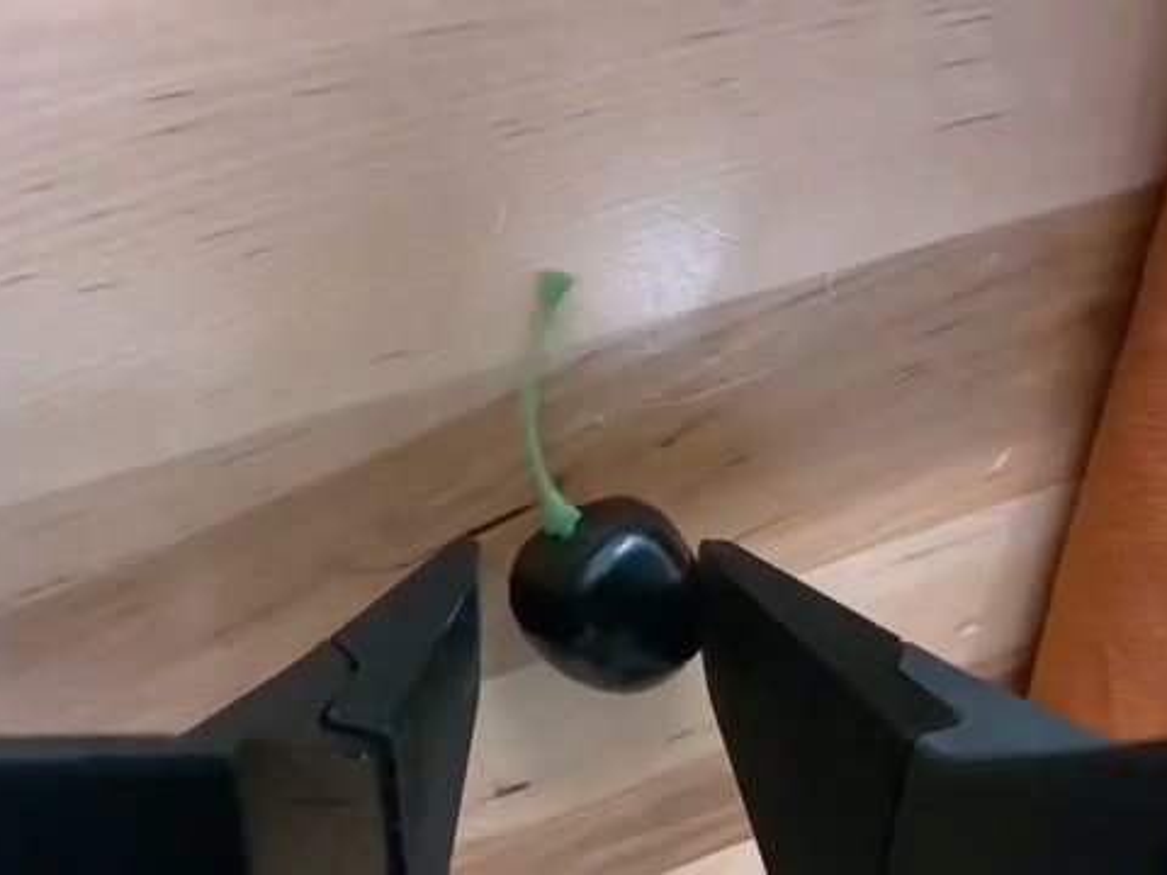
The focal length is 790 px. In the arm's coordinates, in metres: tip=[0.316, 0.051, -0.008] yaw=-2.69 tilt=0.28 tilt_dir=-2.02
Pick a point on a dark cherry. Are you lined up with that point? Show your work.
Dark cherry: at (604, 594)
Where the gripper would land: (602, 581)
Error right in the image ≈ -0.003 m
Error up in the image ≈ 0.001 m
Image right, in the arm's axes = (cos(yaw), sin(yaw)) = (cos(-2.69), sin(-2.69)) = (-0.900, -0.436)
Image up, in the arm's axes = (-sin(yaw), cos(yaw)) = (0.436, -0.900)
Move = error right × image right + error up × image up = -0.003 × (-0.900, -0.436) + 0.001 × (0.436, -0.900) = (0.003, 0.000) m
New position = tip + move = (0.316, 0.051) + (0.003, 0.000) = (0.319, 0.051) m
Distance to move = √(0.003² + 0.000²) = 0.003 m
Lined up (within 0.02 m)? 0.003 < 0.02, so yes
